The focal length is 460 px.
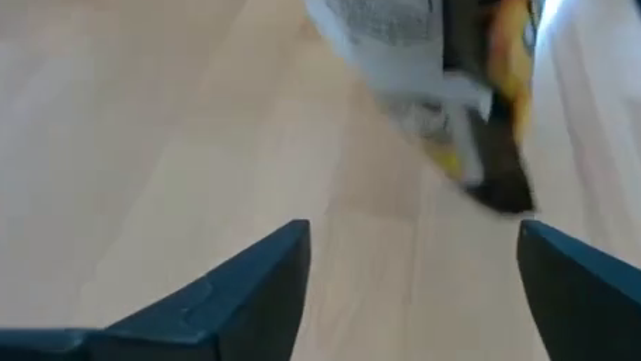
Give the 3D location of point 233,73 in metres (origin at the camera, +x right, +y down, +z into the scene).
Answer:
(-0.056, -0.069, 0.300)

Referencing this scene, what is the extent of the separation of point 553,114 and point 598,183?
5.8cm

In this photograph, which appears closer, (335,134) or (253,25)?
(335,134)

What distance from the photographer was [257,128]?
10.76 inches

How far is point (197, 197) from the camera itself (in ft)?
0.797

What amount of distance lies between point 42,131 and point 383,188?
190 millimetres

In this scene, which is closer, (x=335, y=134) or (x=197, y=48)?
(x=335, y=134)

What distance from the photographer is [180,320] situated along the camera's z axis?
0.063 meters

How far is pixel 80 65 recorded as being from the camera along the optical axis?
0.297m

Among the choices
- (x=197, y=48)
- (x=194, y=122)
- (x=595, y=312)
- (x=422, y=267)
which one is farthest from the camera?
(x=197, y=48)

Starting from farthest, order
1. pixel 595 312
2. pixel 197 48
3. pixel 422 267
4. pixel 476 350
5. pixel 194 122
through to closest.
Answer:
pixel 197 48, pixel 194 122, pixel 422 267, pixel 476 350, pixel 595 312

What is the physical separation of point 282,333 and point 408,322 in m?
0.135

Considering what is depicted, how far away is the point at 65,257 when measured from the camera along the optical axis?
221 millimetres

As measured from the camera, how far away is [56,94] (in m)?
0.281

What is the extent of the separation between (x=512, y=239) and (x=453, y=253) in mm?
36

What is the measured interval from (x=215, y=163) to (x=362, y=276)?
102 millimetres

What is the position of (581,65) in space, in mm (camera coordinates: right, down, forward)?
(203, -89, 328)

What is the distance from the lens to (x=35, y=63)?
29.5cm

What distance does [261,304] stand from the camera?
0.076 meters

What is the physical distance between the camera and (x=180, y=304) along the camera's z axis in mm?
69

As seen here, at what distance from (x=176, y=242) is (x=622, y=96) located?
1.038ft

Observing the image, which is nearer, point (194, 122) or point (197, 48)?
point (194, 122)

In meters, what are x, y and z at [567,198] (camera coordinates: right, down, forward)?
(0.145, 0.011, 0.253)
